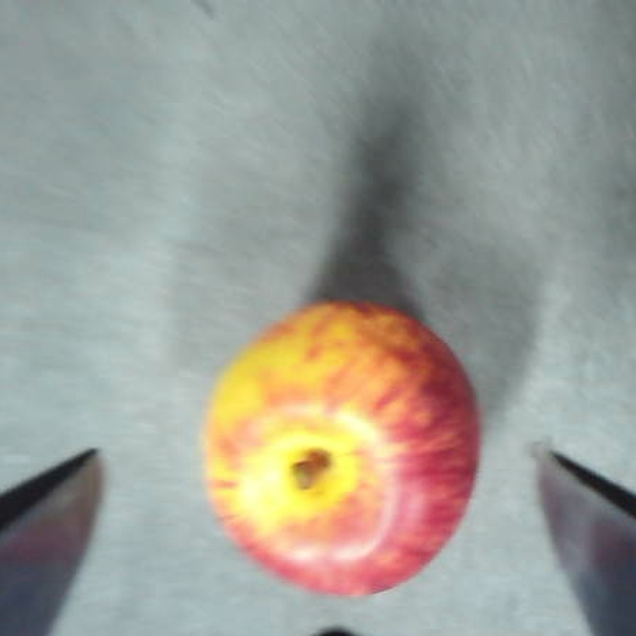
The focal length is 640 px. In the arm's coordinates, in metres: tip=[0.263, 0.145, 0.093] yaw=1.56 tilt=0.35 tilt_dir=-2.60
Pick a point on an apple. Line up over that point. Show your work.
Apple: pixel (342, 429)
Where the gripper would land: (336, 451)
Gap right in the image: about 0.001 m
Gap up in the image: about 0.005 m
Image right, in the arm's axes = (cos(yaw), sin(yaw)) = (cos(1.56), sin(1.56)) = (0.011, 1.000)
Image up, in the arm's axes = (-sin(yaw), cos(yaw)) = (-1.000, 0.011)
Move = gap right * image right + gap up * image up = 0.001 * (0.011, 1.000) + 0.005 * (-1.000, 0.011) = (-0.005, 0.001) m
Target = tip + move = (0.263, 0.145) + (-0.005, 0.001) = (0.258, 0.146) m
Distance to move = sqrt((-0.005)^2 + 0.001^2) = 0.005 m
Lined up before moving (within 0.02 m)? 0.005 < 0.02, so yes
